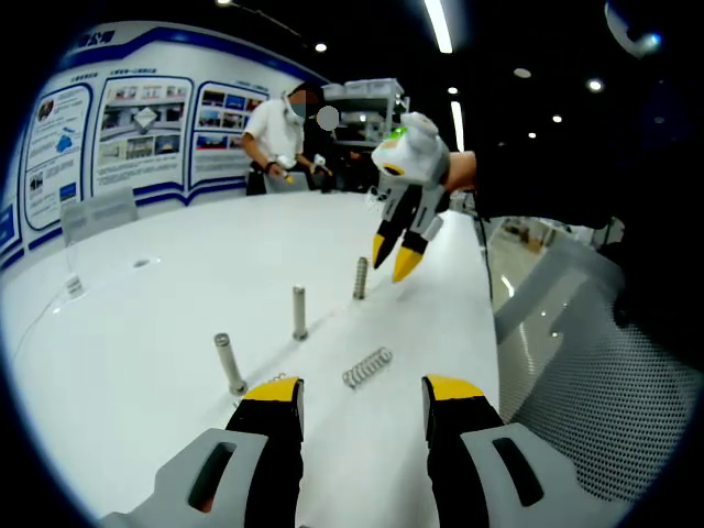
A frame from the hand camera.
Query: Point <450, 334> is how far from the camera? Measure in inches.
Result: Approx. 10.3 in.
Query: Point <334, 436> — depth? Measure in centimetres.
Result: Approx. 13.6 cm.
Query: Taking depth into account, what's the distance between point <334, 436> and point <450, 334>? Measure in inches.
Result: Approx. 7.3 in.
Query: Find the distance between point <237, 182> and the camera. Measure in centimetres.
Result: Approx. 215.7 cm.
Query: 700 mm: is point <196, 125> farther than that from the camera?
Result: Yes.
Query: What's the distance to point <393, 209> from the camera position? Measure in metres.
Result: Approx. 0.298 m.
